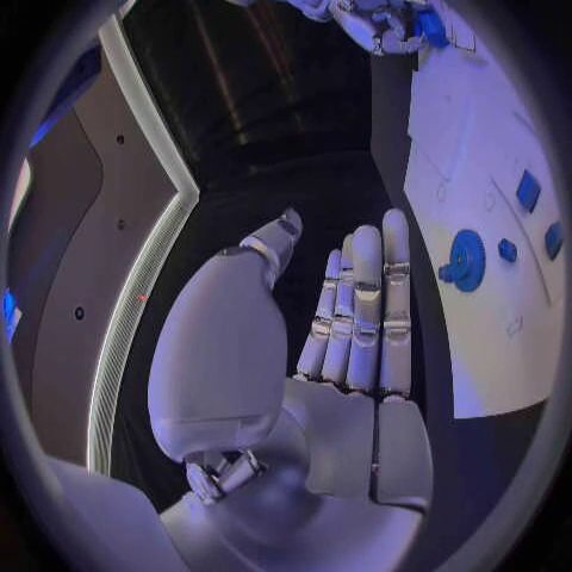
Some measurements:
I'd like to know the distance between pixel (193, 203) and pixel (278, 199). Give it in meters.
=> About 1.177 meters
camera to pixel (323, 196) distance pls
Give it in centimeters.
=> About 103.1 centimeters
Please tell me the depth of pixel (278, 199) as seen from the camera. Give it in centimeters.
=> About 116.4 centimeters
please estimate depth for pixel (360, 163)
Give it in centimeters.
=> About 103.2 centimeters
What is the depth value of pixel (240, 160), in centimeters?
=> About 141.3 centimeters
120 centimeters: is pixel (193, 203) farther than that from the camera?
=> Yep
